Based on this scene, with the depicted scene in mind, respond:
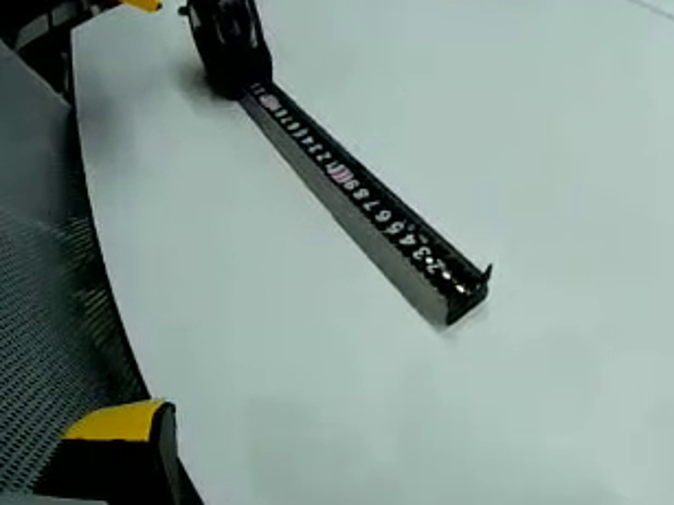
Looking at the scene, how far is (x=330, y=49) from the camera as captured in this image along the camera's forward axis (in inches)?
14.10

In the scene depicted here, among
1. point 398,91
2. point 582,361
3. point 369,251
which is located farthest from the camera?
point 398,91

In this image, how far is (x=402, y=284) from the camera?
0.711 feet

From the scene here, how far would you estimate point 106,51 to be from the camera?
0.442 meters

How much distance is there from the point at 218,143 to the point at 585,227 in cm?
23.5

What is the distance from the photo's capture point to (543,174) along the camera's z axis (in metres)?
0.244

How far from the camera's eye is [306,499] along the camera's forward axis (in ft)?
0.540

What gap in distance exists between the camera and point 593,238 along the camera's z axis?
21.3 cm

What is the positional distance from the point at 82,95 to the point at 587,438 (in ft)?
1.542

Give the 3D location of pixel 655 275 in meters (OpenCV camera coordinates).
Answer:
(0.156, 0.017, 0.193)

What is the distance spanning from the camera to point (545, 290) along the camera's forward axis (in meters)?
0.201

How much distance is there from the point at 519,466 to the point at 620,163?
0.627 feet

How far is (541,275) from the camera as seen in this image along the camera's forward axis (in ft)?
0.677

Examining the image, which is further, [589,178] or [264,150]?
[264,150]

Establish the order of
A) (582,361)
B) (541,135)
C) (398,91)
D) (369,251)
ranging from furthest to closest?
(398,91) → (541,135) → (369,251) → (582,361)

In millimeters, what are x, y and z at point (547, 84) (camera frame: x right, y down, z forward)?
(151, -121, 295)

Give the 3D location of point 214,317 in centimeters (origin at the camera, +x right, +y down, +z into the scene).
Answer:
(-6.0, 3.2, 22.1)

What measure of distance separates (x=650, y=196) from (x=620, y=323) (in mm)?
92

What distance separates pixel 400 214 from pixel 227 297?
9.7cm

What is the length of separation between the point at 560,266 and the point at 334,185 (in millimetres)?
126

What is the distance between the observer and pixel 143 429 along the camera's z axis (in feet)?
0.335

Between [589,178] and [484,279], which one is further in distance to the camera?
[589,178]

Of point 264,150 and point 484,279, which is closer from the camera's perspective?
point 484,279
